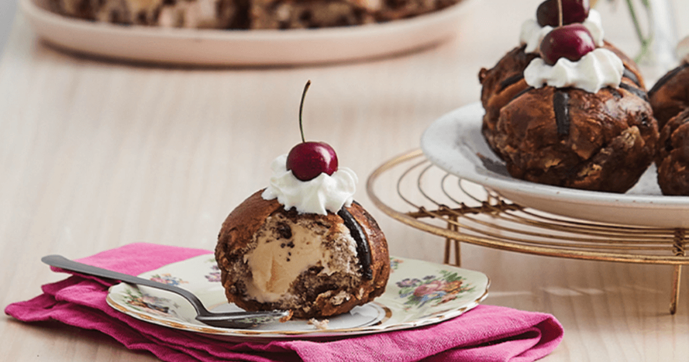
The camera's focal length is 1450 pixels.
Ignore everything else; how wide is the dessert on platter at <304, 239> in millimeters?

74 millimeters

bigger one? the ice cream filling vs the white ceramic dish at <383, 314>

the white ceramic dish

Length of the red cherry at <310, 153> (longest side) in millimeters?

42 millimeters

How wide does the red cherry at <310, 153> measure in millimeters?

21 millimeters

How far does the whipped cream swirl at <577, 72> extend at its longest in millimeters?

49 millimeters

